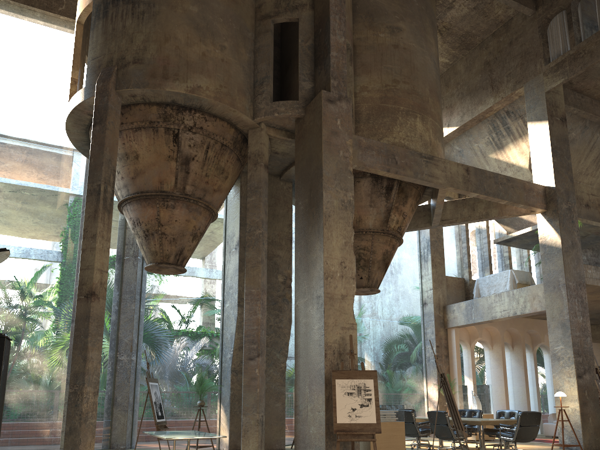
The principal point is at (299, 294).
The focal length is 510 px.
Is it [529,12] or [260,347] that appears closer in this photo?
[260,347]

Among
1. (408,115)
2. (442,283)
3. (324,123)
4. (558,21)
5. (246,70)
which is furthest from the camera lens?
(442,283)

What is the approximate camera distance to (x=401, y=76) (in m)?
11.4

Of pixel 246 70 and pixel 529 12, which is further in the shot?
pixel 529 12

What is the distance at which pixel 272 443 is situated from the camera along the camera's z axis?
455 inches

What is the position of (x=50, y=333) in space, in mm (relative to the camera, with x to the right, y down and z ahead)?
(-20460, 3198, 42158)

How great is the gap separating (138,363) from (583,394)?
3241cm

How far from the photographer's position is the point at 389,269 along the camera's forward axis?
60.6m

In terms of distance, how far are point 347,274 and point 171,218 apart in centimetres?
363

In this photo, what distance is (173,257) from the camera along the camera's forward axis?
395 inches

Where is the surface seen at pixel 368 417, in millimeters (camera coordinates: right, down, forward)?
(1003, 1804, 7563)

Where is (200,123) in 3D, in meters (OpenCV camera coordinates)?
(-1.85, -3.18, 9.58)

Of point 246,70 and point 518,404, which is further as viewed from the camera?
point 518,404

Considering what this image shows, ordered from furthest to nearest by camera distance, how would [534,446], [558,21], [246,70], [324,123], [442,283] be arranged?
[442,283] > [558,21] > [534,446] > [246,70] > [324,123]

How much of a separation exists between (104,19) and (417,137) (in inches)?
261

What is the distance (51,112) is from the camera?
83.0ft

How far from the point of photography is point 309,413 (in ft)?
27.7

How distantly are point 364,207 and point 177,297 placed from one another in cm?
4281

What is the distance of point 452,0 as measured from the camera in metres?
13.8

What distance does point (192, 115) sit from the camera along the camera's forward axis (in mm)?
9470

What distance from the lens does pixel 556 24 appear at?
1337 cm

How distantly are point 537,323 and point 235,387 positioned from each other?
452 inches

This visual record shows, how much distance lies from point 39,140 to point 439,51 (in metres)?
38.7
